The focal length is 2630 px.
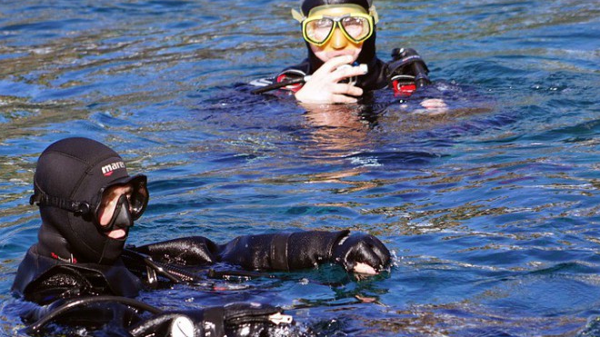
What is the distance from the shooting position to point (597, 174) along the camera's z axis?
14.5 meters

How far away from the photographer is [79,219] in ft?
35.3

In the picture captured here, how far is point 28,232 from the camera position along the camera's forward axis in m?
13.9

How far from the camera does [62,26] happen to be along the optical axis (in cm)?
2425

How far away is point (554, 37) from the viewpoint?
21.3 m

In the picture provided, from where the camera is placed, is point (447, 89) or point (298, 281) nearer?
point (298, 281)

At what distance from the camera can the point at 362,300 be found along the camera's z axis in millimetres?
11474

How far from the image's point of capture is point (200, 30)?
2384 cm

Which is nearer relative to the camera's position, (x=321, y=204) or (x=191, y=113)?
(x=321, y=204)

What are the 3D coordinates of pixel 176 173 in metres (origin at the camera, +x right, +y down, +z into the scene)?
(-0.74, 0.03, 15.85)

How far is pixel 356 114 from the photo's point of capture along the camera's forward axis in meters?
17.6

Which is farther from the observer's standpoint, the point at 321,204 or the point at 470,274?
the point at 321,204

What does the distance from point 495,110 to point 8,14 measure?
8.58 meters

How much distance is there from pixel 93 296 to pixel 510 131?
270 inches

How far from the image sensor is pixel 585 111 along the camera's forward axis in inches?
679

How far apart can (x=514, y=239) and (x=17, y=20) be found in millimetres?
12597

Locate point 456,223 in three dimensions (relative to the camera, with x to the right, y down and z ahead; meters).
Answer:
(0.80, 0.28, 13.38)

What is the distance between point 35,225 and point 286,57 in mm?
8154

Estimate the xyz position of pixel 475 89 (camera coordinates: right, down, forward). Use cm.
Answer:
(124, -56, 1864)

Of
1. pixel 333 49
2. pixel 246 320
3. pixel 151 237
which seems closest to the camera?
pixel 246 320

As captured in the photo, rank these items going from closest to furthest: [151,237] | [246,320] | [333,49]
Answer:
[246,320]
[151,237]
[333,49]

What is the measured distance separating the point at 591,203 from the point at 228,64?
329 inches

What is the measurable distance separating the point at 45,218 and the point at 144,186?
0.44 metres
